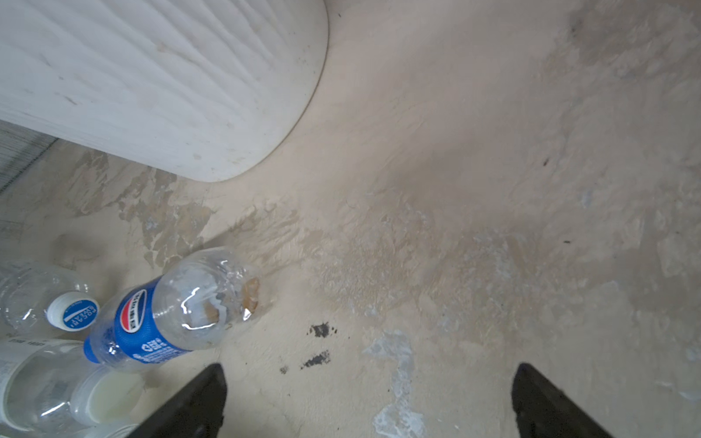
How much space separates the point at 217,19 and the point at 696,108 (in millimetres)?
254

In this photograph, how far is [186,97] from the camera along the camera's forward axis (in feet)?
0.625

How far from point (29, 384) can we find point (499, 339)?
0.363 metres

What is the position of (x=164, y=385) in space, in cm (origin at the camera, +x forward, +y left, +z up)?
(26.4, 15.9, -13.4)

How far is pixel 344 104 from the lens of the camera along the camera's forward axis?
0.781 feet

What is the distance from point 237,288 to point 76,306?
19.8 cm

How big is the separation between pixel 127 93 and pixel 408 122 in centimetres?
16.9

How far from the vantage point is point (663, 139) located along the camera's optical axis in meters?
0.136

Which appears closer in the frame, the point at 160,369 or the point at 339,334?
the point at 339,334

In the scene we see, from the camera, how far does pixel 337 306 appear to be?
7.91 inches

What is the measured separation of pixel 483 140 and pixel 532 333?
0.351 feet

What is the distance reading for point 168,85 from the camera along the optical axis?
7.10 inches

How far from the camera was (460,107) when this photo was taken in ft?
0.625

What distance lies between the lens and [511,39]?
184mm

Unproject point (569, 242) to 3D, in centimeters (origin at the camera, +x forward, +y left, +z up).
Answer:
(14.6, -11.4, -1.2)

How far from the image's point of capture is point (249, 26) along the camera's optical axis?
0.625ft

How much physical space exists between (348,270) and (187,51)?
0.506 ft

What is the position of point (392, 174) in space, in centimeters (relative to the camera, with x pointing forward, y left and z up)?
(20.4, -3.0, 2.9)

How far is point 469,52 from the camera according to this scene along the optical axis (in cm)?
19.6

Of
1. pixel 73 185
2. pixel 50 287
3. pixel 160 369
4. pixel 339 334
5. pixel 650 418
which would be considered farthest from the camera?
pixel 73 185

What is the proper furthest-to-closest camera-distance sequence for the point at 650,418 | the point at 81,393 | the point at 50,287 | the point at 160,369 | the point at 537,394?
the point at 50,287 > the point at 160,369 > the point at 81,393 > the point at 650,418 > the point at 537,394

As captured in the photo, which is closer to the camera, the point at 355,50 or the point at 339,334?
the point at 339,334

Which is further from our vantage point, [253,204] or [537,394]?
[253,204]
